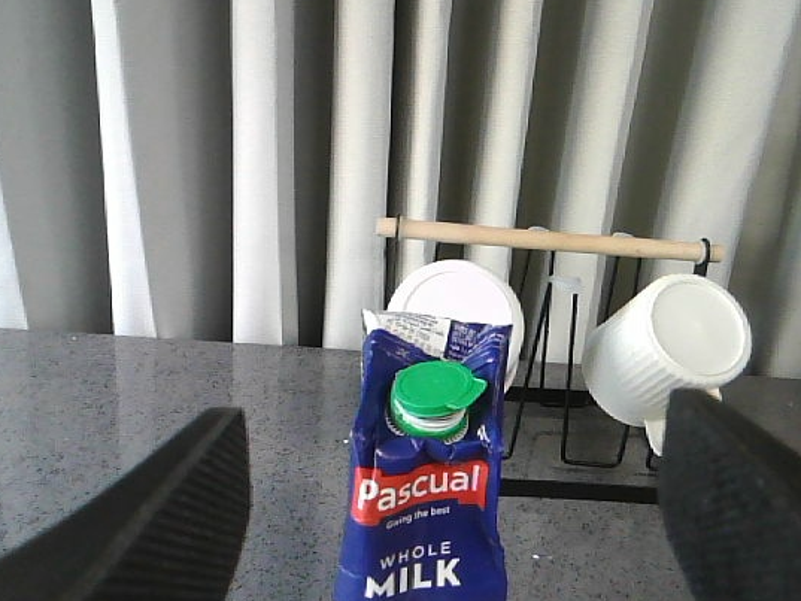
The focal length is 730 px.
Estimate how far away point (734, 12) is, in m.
0.597
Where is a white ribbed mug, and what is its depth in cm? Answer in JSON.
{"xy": [679, 334], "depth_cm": 45.7}
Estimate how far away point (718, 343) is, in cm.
46.0
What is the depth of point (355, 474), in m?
0.256
